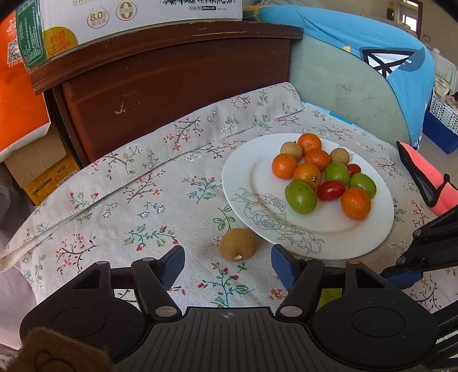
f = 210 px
the dark wooden headboard depth (from camera) - 21.3 cm
the small brown round fruit @ (239, 244) depth (from camera) - 16.4 cm
object width the small brown round fruit @ (239, 244) - 3.2 cm
est. distance the small brown round fruit @ (239, 244) to the dark wooden headboard @ (116, 88) - 23.2 cm
